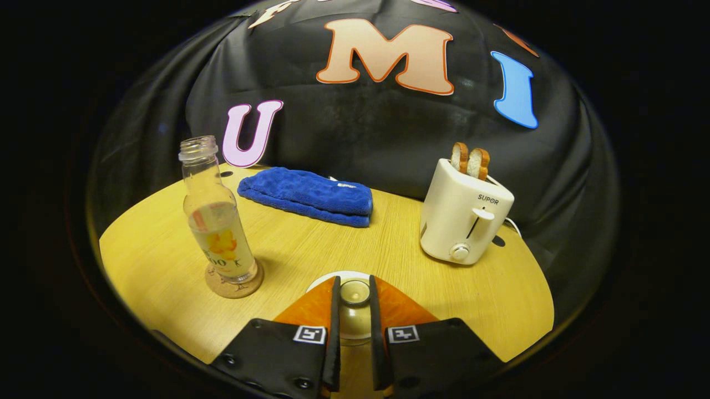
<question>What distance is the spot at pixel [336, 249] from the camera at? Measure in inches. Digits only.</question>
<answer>11.7</answer>
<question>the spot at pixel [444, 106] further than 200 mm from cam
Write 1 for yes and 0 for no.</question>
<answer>1</answer>
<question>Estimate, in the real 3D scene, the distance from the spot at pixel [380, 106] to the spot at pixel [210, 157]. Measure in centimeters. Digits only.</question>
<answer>46.5</answer>
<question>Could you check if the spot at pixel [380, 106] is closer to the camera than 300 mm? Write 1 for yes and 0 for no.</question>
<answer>0</answer>
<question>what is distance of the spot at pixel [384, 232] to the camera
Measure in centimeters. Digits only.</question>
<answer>35.9</answer>
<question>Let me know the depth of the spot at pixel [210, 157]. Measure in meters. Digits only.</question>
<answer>0.115</answer>
